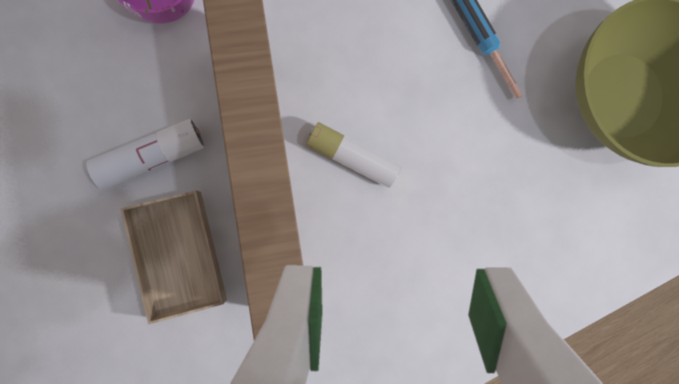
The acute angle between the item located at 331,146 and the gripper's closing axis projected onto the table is 26 deg.
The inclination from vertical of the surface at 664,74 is 48 deg.
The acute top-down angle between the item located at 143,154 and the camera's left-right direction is 24 deg.
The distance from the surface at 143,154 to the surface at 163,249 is 6.5 cm.
